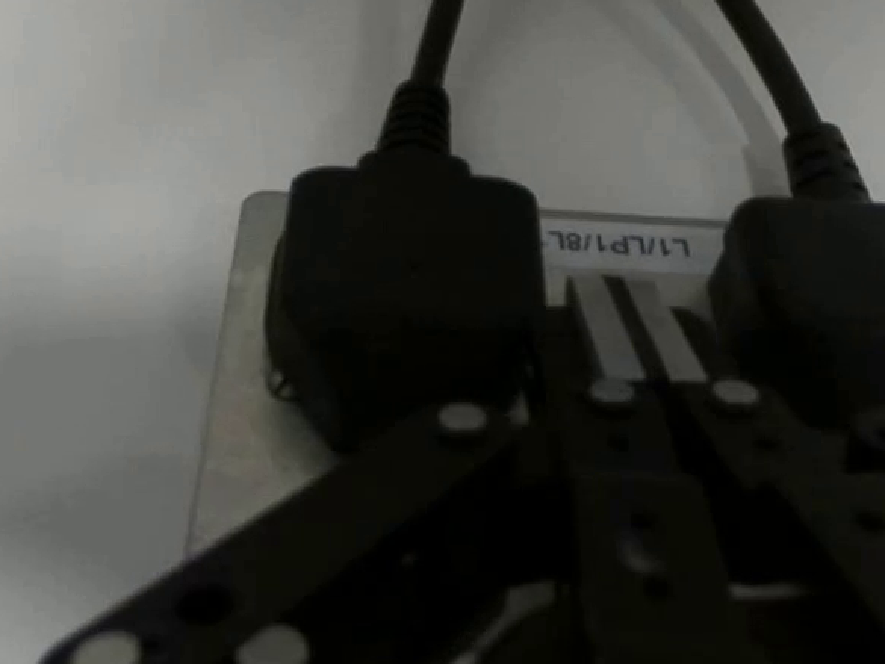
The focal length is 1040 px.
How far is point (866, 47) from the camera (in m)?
0.252
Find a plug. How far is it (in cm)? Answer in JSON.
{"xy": [407, 271], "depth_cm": 16.6}
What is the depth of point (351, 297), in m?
0.161
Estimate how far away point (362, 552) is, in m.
0.097
